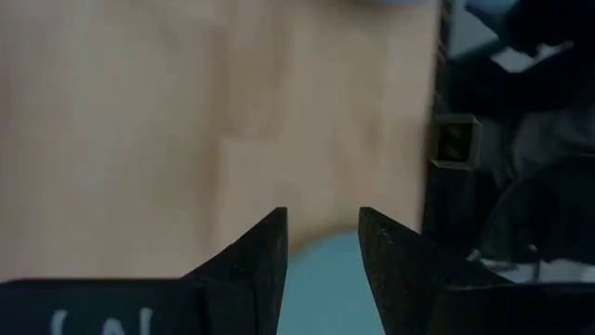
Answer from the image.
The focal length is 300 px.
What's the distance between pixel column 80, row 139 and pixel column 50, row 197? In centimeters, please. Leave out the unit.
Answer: 3.8
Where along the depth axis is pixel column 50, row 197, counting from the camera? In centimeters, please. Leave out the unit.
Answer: 17.7
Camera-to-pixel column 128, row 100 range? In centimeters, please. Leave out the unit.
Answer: 19.0
